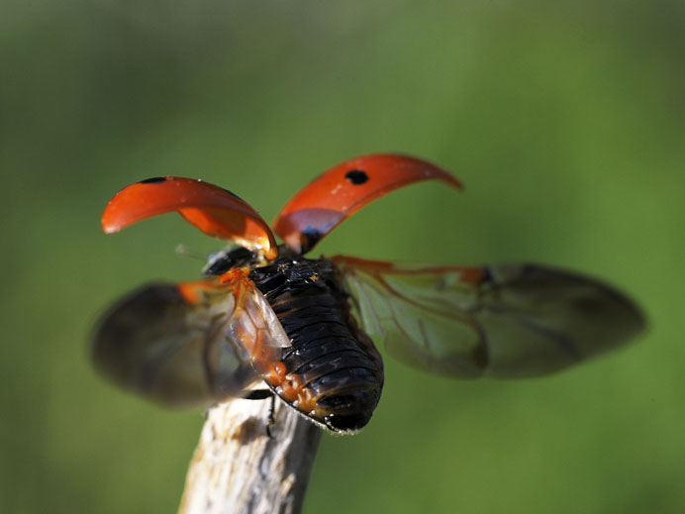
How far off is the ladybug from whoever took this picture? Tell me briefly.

From the lens, the ladybug is about 3.8 centimetres away.

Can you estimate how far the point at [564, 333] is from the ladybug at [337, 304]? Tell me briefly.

The estimated distance from the point at [564, 333] to the ladybug at [337, 304] is 0.7 centimetres.

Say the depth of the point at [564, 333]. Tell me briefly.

The camera sees the point at [564, 333] at a depth of 3.9 centimetres.

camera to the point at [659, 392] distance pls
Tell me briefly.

From the lens, the point at [659, 392] is about 4.9 centimetres away.

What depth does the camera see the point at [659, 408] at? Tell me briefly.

The distance between the lens and the point at [659, 408] is 4.8 centimetres.

